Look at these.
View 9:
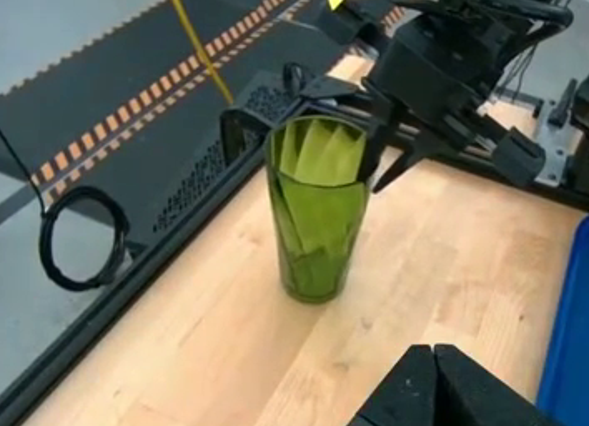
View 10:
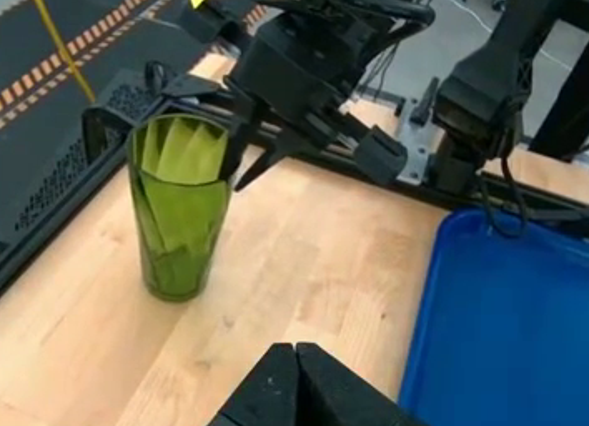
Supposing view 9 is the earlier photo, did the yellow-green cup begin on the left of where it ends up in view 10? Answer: No.
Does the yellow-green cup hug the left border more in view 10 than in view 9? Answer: Yes.
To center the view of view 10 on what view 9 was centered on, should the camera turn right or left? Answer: Left.
